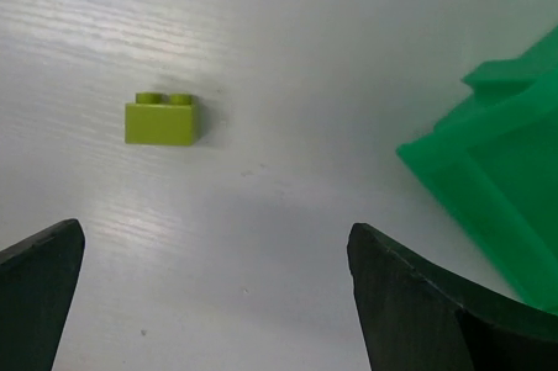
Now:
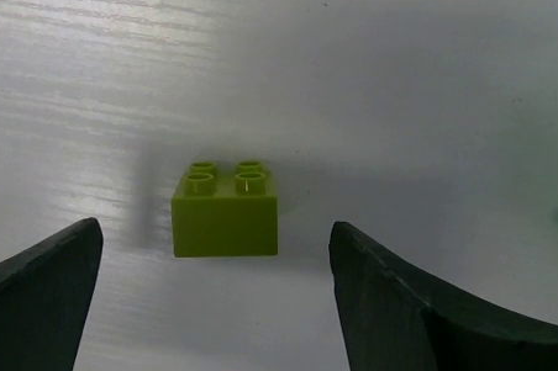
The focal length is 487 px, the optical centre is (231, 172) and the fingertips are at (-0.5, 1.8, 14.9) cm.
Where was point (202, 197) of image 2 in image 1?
[146, 104]
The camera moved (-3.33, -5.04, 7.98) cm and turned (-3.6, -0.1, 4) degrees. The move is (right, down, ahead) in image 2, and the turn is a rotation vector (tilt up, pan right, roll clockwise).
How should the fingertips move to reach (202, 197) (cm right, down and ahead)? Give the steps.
In image 1: (146, 104)
Lens distortion: small
With the camera's turn undone = (146, 104) rotated by (3.6, 0.1, -4) degrees = (140, 79)
Shift in y = 79 - 197 = -118 px
Pixels from centre = 79 - 172 = -93 px
Depth = (focal length * move down - pixels from centre * move ahead) / shift = (487 * (-5.04) - (-93) * 7.98) / (-118) = (-2454.48 - (-742.14)) / (-118) = -1712.34 / (-118) = 14.5 cm
Right of the camera = (x - centre x) * depth / focal length = (202 - 231) * 14.5 / 487 = -0.9 cm
Down from the camera = (y - centre y) * depth / focal length = (197 - 172) * 14.5 / 487 = 0.7 cm
Offset = (right, down, depth) - fingertips = (-0.9, 0.7, 14.5) - (-0.5, 1.8, 14.9) = (-0.4, -1.1, -0.4) cm
Between the fingers? maybe
